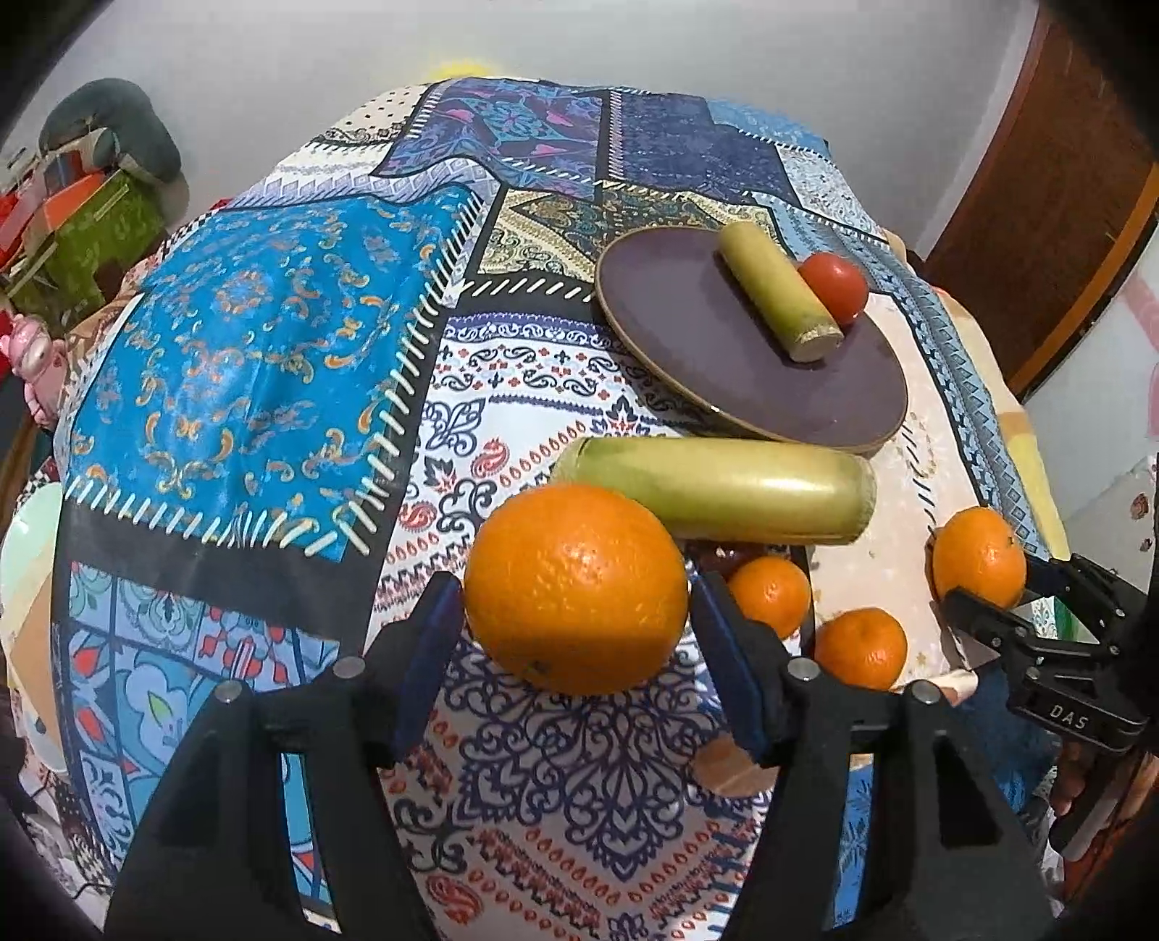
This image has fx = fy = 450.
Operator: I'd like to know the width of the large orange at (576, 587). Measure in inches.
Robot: 2.1 inches.
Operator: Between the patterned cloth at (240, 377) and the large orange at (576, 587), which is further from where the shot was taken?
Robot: The patterned cloth.
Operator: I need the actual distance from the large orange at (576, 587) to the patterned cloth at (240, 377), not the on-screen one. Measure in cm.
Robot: 18.7 centimetres.
